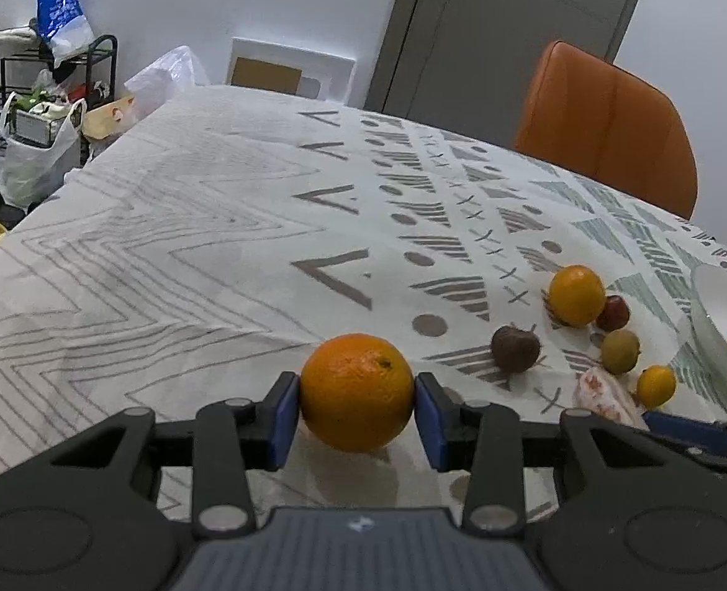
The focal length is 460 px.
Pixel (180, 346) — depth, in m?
about 0.187 m
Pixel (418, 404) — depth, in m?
about 0.140 m
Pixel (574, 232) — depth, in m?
about 0.374 m
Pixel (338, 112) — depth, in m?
about 0.464 m
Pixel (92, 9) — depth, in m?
about 1.301 m
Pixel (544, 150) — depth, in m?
about 0.690 m
